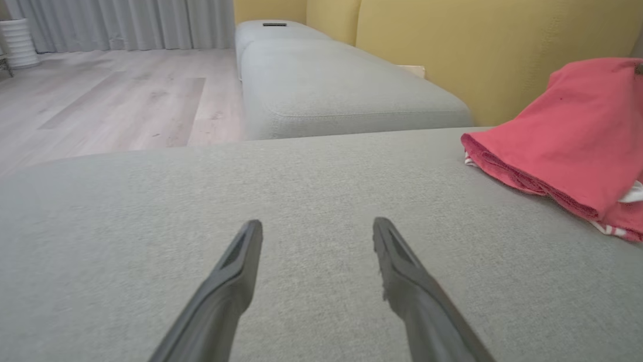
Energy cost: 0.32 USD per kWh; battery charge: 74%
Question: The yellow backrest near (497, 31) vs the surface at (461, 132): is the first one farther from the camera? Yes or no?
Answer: yes

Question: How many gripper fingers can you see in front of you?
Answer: I can see two gripper fingers.

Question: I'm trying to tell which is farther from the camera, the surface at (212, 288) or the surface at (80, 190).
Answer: The farther one is the surface at (80, 190).

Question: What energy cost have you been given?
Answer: 0.32 USD per kWh

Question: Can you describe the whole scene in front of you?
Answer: I'm looking across the grey seat of a sofa with yellow backrests, and a red cloth with some white on it is lying on the right. Beyond the sofa there is a pale wood-look floor, with a grey curtain at the back. A small dark flat object rests on the far end of the sofa.

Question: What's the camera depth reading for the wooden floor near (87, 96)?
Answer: It's 172.8 centimetres away.

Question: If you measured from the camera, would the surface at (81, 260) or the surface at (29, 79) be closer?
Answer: The surface at (81, 260) is nearer.

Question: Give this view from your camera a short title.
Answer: Red cloth on a grey and yellow sofa

